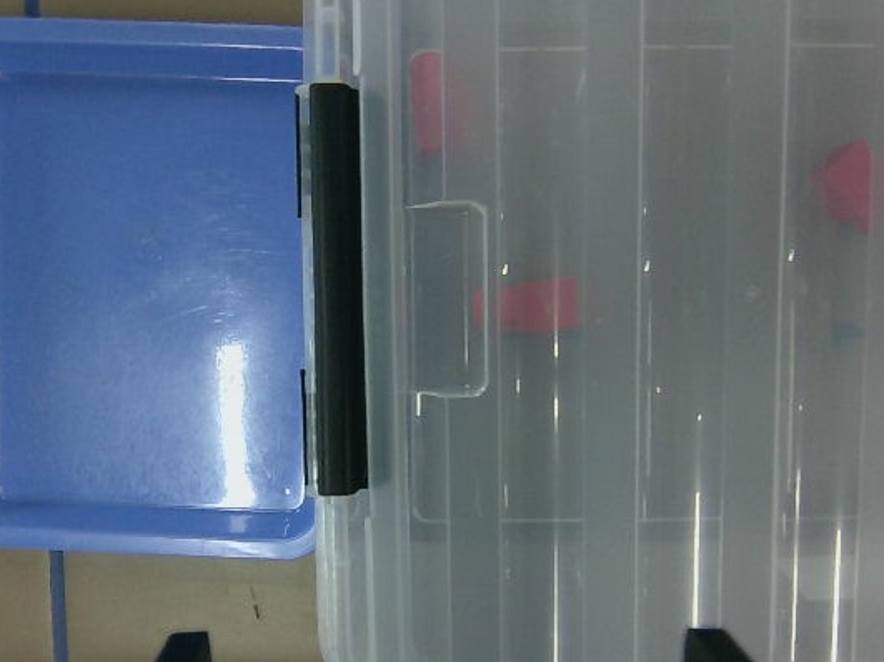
1. Which side of the image should the blue tray seen at column 115, row 253 move toward to become horizontally centred?
Right
2. Is the Euclidean distance from the gripper fingertips to the black latch strip seen at column 342, row 458 greater than 7.3 cm? True or false?
True
3. depth relative to the camera, the black latch strip seen at column 342, row 458 vs the blue tray seen at column 115, row 253: farther or closer?
Closer
4. Which way in the image should the gripper move, vertically, to back off from the blue tray seen at column 115, row 253? Reply with up or down.
Down
